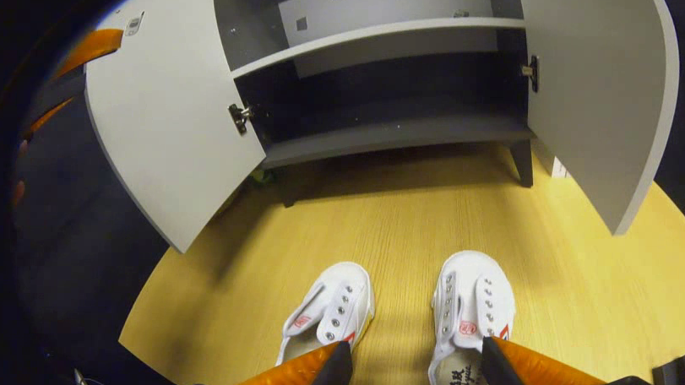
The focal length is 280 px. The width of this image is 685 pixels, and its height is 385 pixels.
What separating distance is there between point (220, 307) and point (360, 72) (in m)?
0.652

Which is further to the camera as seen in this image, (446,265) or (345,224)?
(345,224)

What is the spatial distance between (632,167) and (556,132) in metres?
0.150

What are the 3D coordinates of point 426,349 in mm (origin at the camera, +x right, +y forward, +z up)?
(84, 242, -198)

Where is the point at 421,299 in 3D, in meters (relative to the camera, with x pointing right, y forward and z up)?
(0.093, 0.301, -0.151)

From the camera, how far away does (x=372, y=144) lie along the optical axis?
421 millimetres

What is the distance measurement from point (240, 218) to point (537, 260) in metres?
0.595

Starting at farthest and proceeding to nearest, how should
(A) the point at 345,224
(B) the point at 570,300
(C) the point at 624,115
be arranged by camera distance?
(A) the point at 345,224 > (B) the point at 570,300 > (C) the point at 624,115

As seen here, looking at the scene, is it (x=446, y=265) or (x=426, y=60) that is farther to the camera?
(x=426, y=60)

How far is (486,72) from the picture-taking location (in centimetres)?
53.6

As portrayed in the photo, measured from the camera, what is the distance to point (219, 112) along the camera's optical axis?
384 millimetres

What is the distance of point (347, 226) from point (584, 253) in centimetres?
38.5

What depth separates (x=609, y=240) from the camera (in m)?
0.252

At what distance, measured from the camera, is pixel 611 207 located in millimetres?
146

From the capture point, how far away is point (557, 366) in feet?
0.218

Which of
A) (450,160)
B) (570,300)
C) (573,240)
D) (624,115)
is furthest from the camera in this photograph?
(450,160)

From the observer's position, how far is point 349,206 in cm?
51.4

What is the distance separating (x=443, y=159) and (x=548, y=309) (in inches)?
16.50

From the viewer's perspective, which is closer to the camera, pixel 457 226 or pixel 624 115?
pixel 624 115

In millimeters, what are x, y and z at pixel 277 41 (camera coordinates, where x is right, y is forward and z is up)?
(-187, 563, 421)

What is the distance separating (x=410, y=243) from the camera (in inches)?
15.26

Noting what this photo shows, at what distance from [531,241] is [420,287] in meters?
0.183

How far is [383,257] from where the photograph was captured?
1.253 ft
